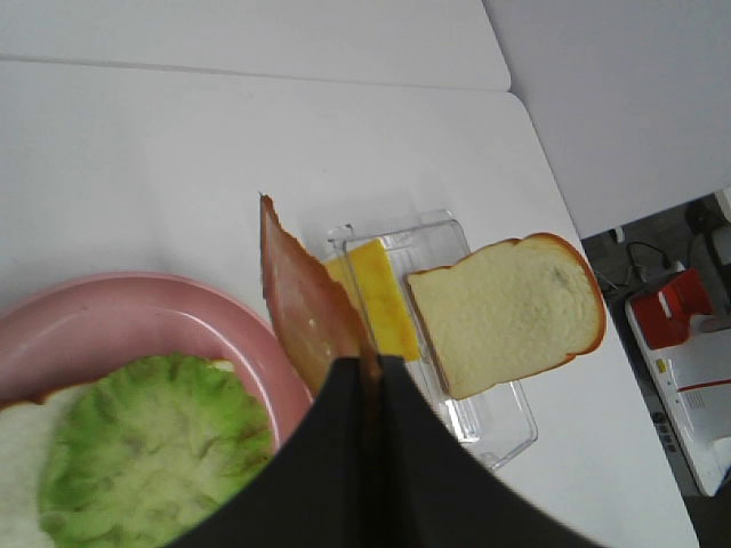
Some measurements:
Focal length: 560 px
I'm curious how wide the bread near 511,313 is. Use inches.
5.3 in.
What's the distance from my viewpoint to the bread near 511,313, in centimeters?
42.5 cm.
